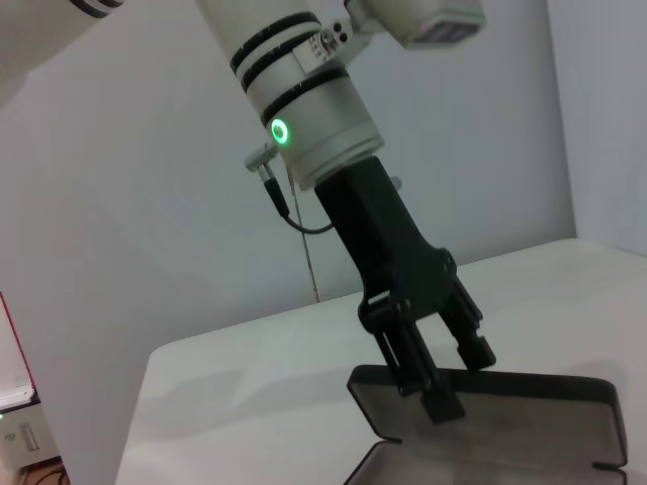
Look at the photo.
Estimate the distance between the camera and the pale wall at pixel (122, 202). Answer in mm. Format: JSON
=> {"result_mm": 750}
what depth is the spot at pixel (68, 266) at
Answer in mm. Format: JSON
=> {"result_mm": 760}
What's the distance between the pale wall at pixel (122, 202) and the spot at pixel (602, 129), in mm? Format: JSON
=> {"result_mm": 575}
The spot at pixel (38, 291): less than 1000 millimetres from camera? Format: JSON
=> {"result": true}
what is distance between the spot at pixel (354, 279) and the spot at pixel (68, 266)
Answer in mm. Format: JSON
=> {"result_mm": 360}
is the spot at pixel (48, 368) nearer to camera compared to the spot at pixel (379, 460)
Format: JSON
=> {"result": false}
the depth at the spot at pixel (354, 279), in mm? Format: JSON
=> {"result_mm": 815}
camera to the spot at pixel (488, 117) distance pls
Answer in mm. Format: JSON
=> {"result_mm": 783}
